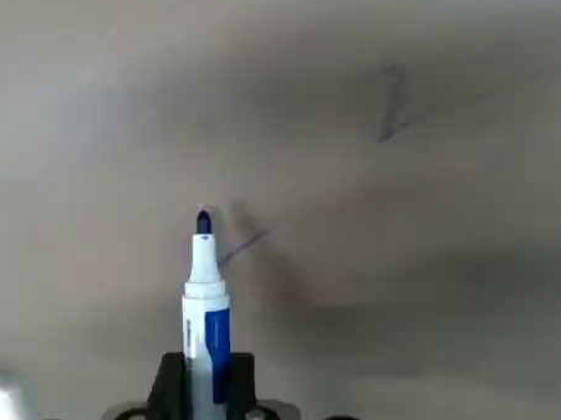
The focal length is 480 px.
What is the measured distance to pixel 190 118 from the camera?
0.149 m

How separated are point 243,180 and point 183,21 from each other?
51 millimetres

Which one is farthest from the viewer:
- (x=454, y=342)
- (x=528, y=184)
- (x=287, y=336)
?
(x=287, y=336)

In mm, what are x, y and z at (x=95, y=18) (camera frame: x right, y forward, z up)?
(-59, 147, 61)

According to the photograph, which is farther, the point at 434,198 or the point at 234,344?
the point at 234,344

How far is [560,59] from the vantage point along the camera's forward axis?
4.45 inches

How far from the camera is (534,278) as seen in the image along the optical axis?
0.435 ft

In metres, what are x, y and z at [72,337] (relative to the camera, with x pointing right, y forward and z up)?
(-0.093, 0.208, -0.057)

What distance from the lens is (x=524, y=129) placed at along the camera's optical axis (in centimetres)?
12.1

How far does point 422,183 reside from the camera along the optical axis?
0.133 meters

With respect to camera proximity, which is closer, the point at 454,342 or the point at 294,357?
the point at 454,342

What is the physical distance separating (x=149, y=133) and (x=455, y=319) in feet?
0.362

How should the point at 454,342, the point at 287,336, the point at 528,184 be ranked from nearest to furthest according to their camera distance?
the point at 528,184
the point at 454,342
the point at 287,336

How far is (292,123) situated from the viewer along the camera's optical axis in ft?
0.456

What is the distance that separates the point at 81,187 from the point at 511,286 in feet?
0.476

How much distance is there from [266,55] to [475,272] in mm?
83

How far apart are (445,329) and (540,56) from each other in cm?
7.8

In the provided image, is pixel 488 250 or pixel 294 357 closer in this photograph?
pixel 488 250

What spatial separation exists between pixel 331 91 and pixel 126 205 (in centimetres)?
8.5

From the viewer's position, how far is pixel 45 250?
7.62 inches

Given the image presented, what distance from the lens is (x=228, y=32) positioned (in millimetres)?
135

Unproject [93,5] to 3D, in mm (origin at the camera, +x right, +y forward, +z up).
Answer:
(-59, 146, 65)

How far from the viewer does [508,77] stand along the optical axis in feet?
0.386
